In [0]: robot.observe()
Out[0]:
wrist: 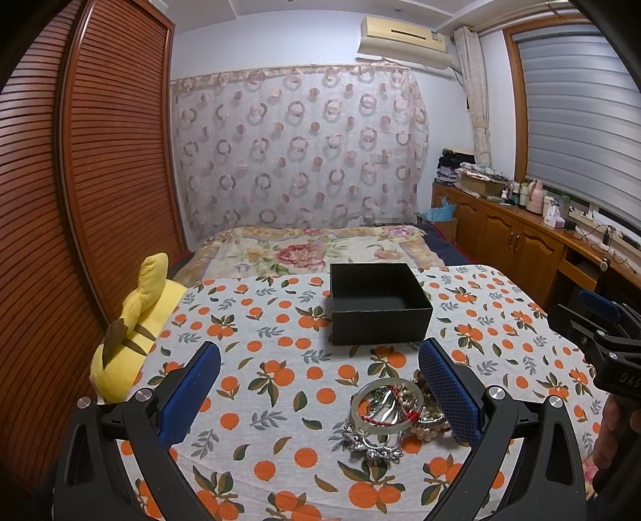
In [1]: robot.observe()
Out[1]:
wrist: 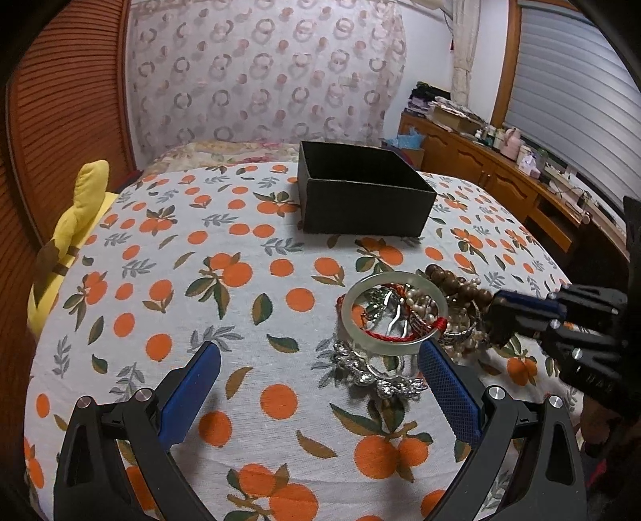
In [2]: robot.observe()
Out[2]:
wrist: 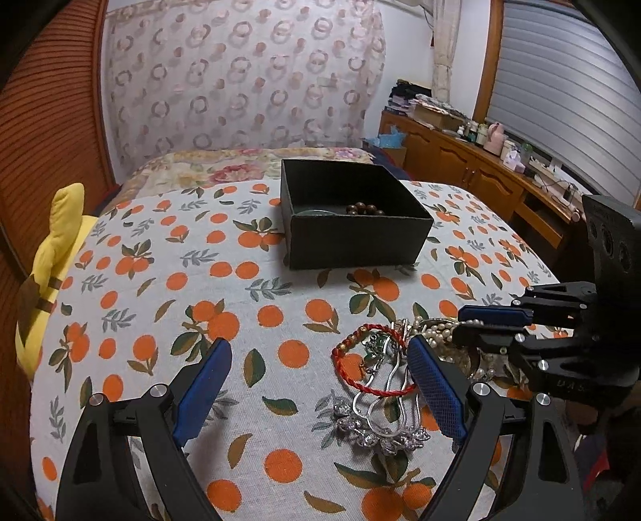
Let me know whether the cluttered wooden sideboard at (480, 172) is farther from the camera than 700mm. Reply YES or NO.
YES
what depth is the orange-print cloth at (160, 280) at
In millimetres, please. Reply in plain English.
Somewhere near 189mm.
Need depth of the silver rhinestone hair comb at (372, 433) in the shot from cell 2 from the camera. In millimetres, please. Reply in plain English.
The camera is 117mm from the silver rhinestone hair comb at (372, 433) in the shot from cell 2.
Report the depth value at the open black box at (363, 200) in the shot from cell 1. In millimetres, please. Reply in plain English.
About 214mm.
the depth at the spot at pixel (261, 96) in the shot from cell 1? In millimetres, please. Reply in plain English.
About 1575mm from the camera.
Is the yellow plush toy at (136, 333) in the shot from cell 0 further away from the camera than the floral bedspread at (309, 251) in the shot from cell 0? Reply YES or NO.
NO
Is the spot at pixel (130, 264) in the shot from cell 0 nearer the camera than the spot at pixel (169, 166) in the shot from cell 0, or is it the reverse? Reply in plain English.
the spot at pixel (130, 264) in the shot from cell 0
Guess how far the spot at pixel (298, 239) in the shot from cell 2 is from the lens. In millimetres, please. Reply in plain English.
It's roughly 193mm from the lens.
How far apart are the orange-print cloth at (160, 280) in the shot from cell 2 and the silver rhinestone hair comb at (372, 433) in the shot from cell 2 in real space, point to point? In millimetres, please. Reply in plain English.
Approximately 206mm.
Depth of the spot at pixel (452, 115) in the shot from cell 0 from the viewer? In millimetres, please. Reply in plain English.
Maybe 1825mm.
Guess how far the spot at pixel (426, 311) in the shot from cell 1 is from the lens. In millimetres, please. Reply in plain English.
Estimated at 158mm.
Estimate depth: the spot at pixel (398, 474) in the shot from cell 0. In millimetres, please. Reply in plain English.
It's about 158mm away.
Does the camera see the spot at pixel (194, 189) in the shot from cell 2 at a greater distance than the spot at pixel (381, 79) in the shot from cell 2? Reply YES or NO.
NO
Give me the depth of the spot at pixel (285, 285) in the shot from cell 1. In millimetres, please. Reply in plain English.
187mm, roughly.
